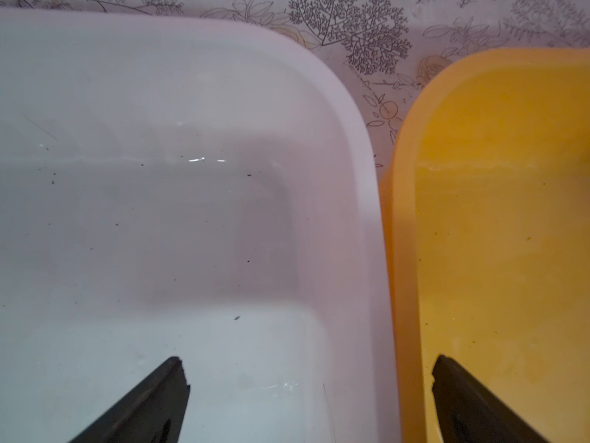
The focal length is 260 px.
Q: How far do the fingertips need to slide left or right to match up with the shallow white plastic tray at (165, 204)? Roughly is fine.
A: 8 cm to the left
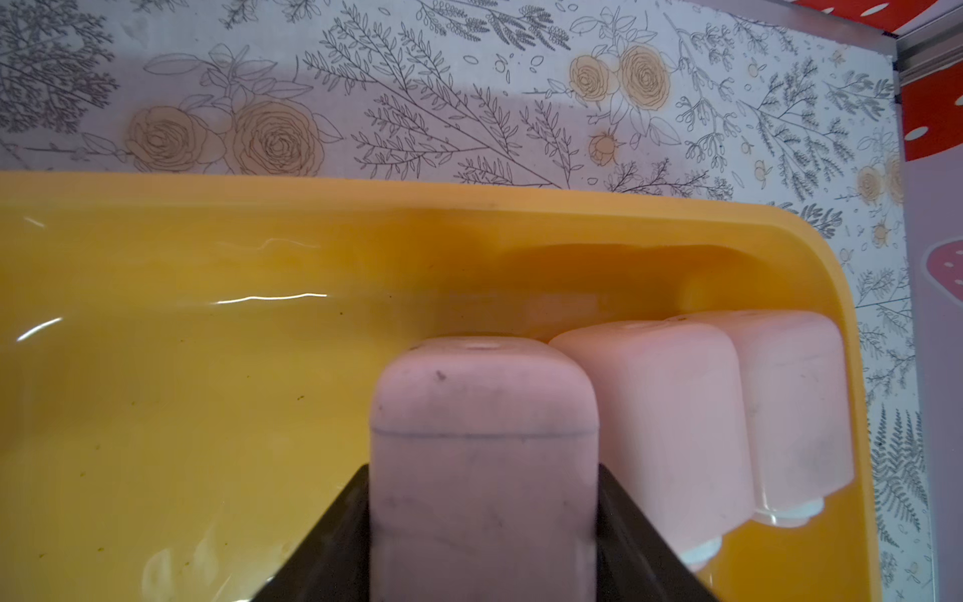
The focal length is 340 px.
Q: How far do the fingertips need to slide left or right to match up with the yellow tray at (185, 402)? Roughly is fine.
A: 12 cm to the left
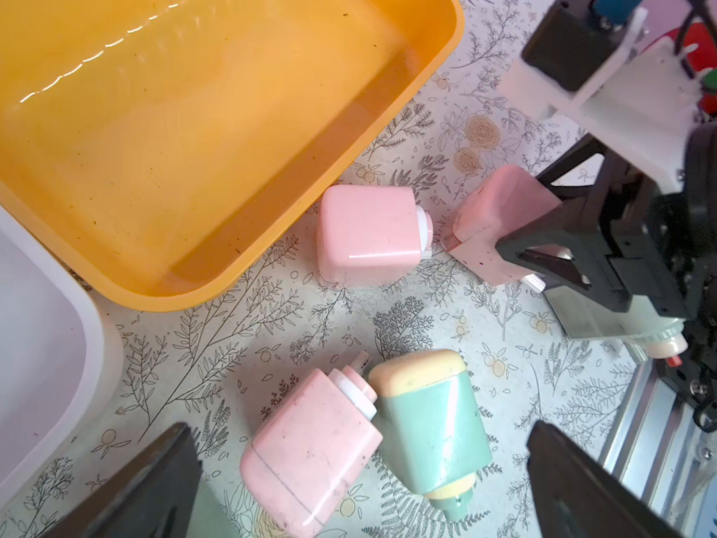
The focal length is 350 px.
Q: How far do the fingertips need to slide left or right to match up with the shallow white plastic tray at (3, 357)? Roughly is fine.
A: 24 cm to the left
